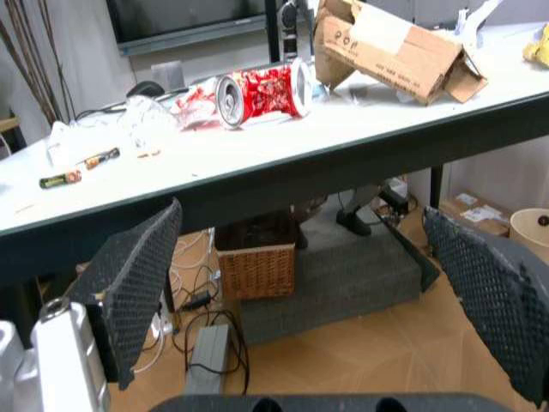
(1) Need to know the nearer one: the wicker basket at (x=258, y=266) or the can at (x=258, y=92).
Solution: The can is closest.
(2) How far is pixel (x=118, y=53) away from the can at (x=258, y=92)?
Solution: About 97.8 in.
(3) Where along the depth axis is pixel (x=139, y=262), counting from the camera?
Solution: Approximately 3.3 in.
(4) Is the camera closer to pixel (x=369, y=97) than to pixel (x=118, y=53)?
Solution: Yes
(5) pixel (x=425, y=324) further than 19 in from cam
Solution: Yes
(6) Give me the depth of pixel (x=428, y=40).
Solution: Estimated at 13.0 in.
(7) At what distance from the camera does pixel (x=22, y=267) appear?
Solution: Depth: 10.2 in.
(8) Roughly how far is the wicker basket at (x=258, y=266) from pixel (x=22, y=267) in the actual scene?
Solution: approx 34.0 in
